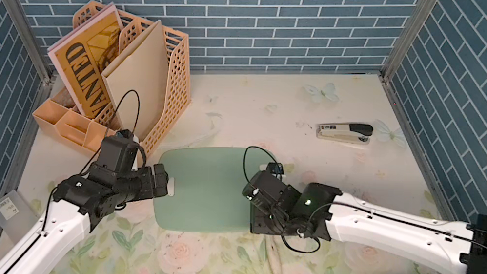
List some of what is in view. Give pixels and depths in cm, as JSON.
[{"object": "clear plastic labelled box", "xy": [6, 212], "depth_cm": 88.6}, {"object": "peach plastic file organizer", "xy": [91, 9], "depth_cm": 104.8}, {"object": "yellow wanted poster book", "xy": [80, 56], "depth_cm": 92.4}]
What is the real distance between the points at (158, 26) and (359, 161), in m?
0.68
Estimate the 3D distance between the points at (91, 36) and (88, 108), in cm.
19.9
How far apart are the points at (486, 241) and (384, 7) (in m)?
0.78
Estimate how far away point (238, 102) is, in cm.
116.2
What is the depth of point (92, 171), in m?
0.62
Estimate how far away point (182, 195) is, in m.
0.94
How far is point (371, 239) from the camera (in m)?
0.52
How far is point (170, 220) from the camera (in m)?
0.91
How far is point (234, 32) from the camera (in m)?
1.14
